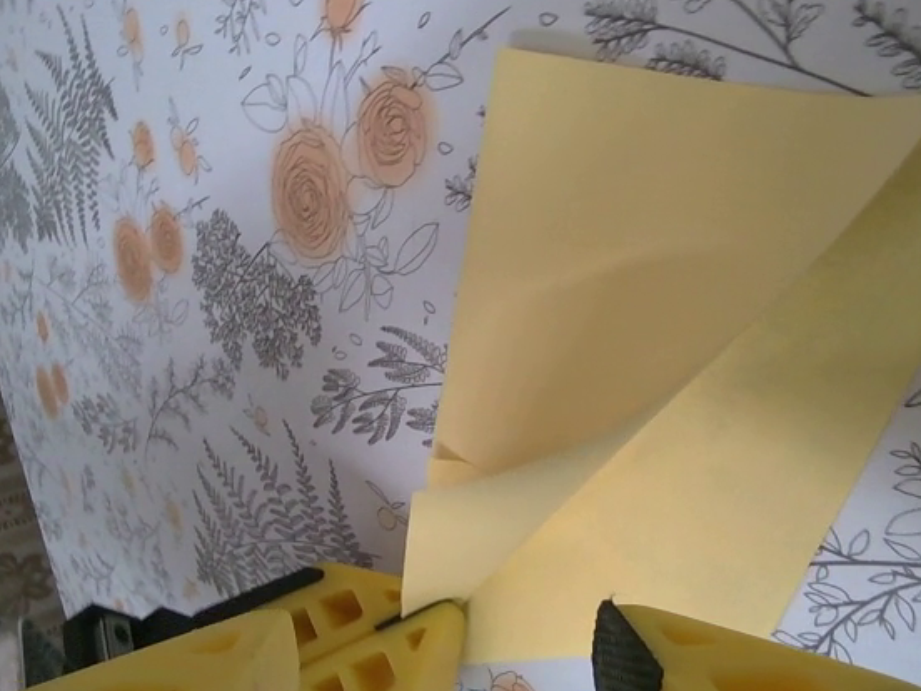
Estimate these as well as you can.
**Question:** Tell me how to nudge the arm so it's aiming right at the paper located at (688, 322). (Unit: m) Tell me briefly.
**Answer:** Shift 0.047 meters right and 0.030 meters up.

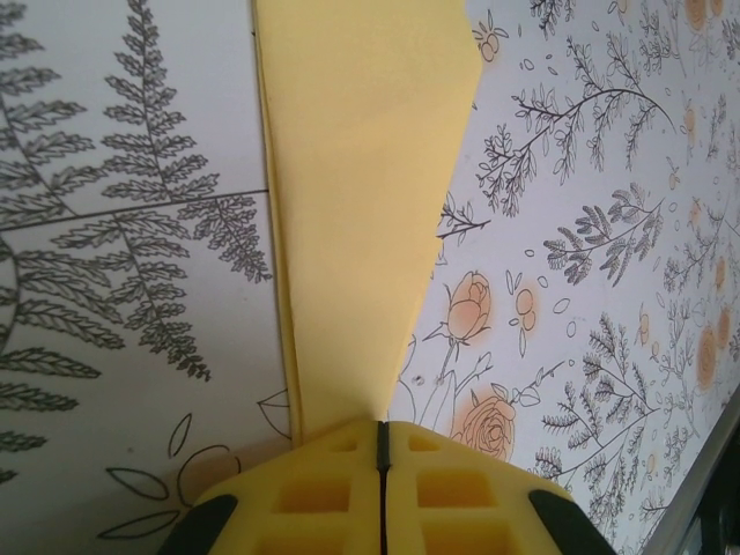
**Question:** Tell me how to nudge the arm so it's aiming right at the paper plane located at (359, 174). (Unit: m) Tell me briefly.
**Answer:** Shift 0.005 meters left and 0.051 meters up.

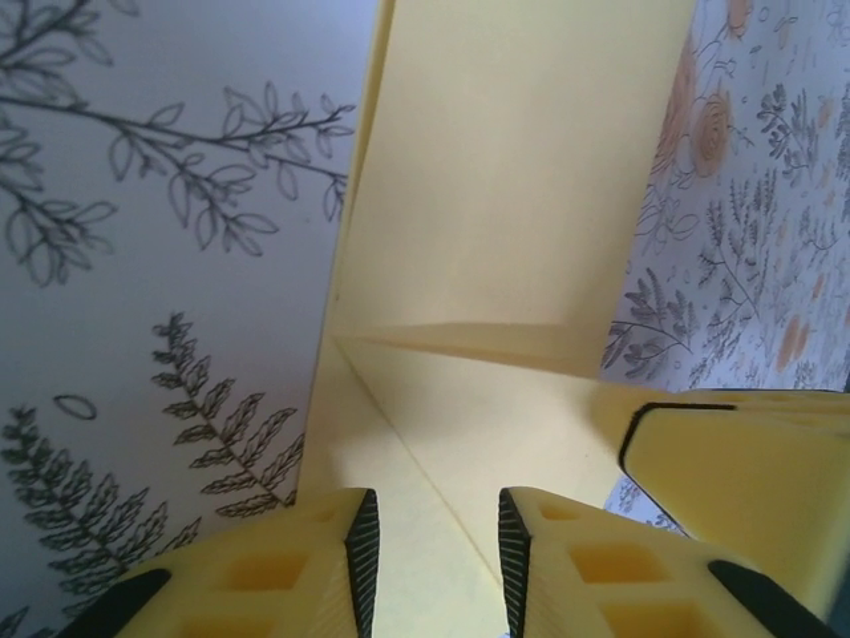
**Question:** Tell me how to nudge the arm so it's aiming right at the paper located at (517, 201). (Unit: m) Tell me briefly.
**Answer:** Shift 0.017 meters right and 0.046 meters up.

